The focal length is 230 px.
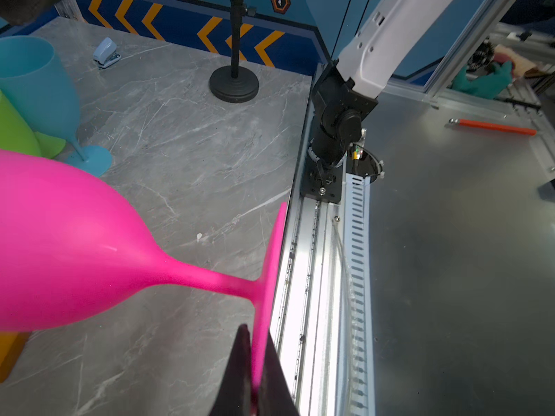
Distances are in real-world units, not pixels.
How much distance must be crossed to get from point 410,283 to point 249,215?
0.848 feet

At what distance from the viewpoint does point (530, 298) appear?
394mm

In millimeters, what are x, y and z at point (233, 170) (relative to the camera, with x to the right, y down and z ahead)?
(-81, -63, 413)

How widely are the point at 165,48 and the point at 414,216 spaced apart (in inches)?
26.38

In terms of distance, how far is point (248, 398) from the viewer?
0.199 ft

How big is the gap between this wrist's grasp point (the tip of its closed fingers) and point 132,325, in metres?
0.259

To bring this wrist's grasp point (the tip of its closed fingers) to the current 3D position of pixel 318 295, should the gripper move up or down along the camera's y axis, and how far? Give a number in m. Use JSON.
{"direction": "down", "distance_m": 0.065}

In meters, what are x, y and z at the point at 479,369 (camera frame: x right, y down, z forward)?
(0.254, 0.192, 0.329)

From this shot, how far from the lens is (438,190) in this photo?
1.553 ft

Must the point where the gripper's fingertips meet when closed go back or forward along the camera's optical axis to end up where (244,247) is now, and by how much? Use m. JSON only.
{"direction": "forward", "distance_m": 0.252}

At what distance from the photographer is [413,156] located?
51.0cm

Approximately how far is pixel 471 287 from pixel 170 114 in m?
0.588

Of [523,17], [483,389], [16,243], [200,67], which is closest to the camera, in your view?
[16,243]

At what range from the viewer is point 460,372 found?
322 mm

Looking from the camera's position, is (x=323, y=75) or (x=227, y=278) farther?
(x=323, y=75)

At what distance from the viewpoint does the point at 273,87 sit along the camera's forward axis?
551 mm

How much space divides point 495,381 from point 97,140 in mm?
681

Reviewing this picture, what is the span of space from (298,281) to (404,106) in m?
0.495

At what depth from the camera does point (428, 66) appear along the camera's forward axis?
23.74 inches

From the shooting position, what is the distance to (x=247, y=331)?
8.8 centimetres

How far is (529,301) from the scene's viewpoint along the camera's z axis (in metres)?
0.390

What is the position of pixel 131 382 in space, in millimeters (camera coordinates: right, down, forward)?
(-163, 181, 246)

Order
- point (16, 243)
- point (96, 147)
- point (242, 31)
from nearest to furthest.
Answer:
point (16, 243), point (96, 147), point (242, 31)

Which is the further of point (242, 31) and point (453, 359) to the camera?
point (242, 31)

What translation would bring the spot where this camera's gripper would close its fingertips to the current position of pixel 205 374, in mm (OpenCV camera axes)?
(-74, 130, 170)

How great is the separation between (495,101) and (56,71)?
925mm
